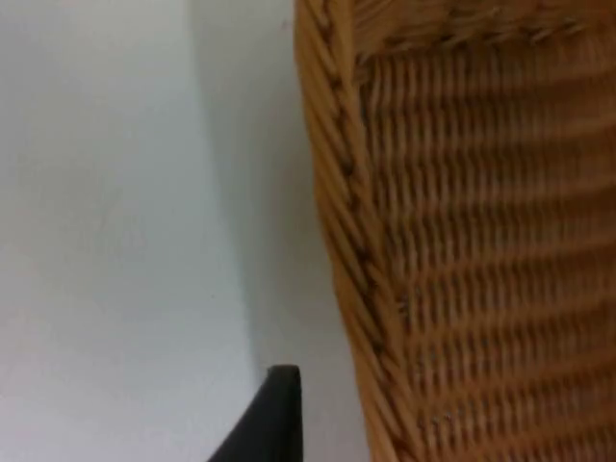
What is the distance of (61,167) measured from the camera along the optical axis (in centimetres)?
20.3

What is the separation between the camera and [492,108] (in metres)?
0.242

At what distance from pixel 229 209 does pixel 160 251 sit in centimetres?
2.9

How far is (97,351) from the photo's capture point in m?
0.200

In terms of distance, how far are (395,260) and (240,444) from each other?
0.125 meters

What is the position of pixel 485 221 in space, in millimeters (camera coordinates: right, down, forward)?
(70, -8, 240)

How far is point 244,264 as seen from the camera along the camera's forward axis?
217mm

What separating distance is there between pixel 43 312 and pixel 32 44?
92mm

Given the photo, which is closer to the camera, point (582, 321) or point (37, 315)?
point (37, 315)

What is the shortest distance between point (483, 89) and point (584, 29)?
5.5 cm

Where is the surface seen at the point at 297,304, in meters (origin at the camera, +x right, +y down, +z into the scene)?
(-0.005, 0.024, 0.222)

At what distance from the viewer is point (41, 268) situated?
197 mm

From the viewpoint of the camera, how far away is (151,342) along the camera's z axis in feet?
0.672

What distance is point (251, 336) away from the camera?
0.215 m

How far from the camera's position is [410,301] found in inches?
8.99

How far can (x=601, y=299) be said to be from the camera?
25.4 centimetres

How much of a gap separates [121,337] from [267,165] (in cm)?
8.1

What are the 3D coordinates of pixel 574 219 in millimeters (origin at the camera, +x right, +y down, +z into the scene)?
(111, -9, 251)
